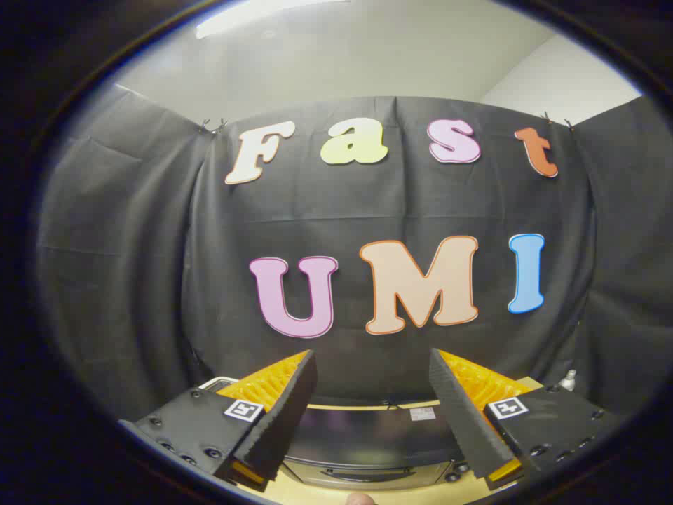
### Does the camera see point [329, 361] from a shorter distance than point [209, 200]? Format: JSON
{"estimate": true}

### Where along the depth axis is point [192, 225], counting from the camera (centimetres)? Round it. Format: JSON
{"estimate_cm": 78}

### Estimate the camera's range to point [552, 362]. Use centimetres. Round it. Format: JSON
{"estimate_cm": 52}

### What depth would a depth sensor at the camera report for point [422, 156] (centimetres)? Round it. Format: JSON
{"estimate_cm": 66}

